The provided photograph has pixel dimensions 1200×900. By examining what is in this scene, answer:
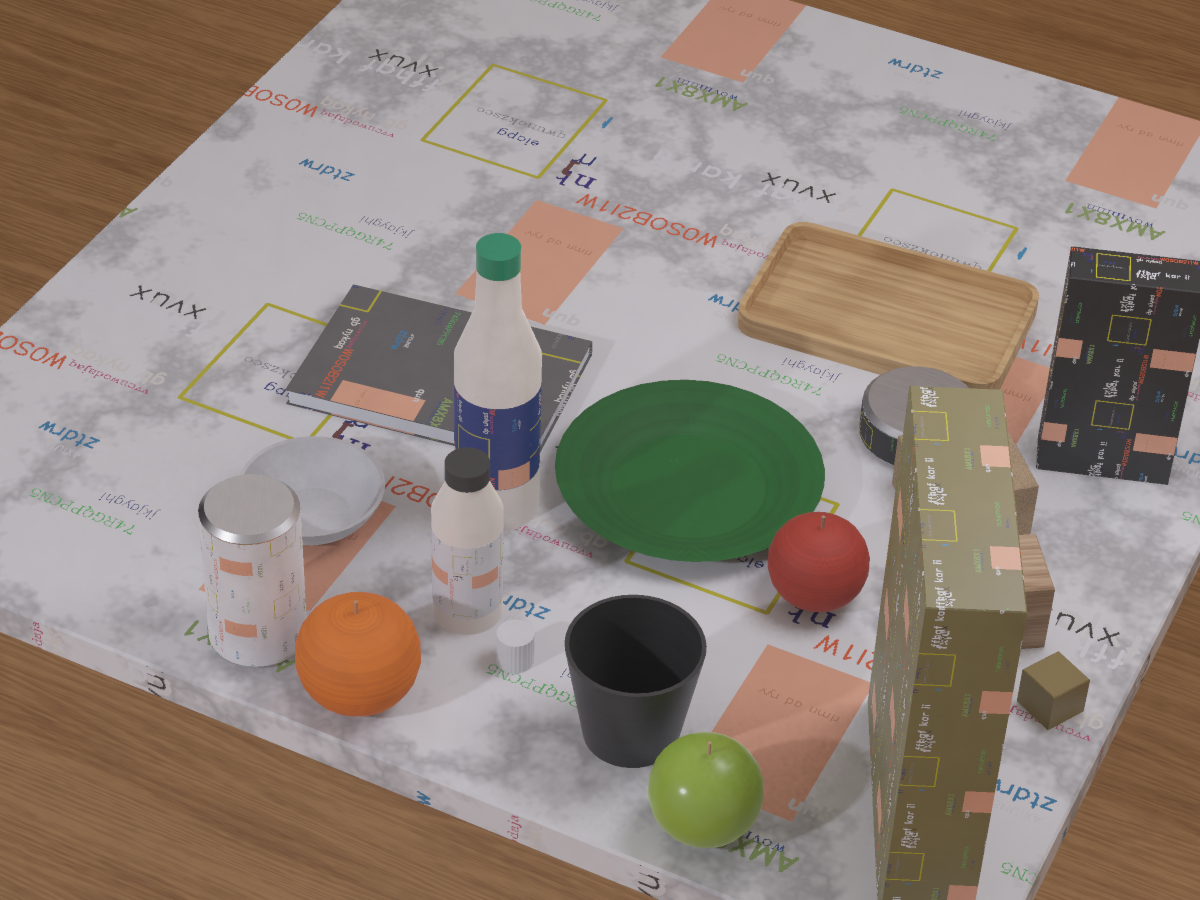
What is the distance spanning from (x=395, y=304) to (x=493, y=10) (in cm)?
43.2

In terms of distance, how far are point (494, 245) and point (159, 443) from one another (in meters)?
0.340

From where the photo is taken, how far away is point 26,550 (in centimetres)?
201.6

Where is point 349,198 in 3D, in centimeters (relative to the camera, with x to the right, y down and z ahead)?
(-20.1, -20.2, 232.7)

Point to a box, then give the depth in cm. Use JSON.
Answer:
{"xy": [1120, 365], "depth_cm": 203.3}

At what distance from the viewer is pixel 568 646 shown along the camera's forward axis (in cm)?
184.8

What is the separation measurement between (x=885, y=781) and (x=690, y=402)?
17.07 inches

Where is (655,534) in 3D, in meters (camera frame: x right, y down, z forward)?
(0.039, 0.059, 2.038)

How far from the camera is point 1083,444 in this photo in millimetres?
2086

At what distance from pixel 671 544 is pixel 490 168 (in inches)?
18.49

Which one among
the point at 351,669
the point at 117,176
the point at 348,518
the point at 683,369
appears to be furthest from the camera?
the point at 117,176

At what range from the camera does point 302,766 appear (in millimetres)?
2846

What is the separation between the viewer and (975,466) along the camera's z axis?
169.3cm

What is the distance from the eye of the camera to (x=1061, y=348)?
2031 millimetres

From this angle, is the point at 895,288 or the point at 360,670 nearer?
the point at 360,670

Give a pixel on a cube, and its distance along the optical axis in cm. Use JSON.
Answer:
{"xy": [1053, 690], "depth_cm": 190.1}

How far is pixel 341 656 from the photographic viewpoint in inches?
73.18

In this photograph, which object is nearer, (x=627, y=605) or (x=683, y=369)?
(x=627, y=605)

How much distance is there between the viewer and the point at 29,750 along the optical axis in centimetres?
285.1
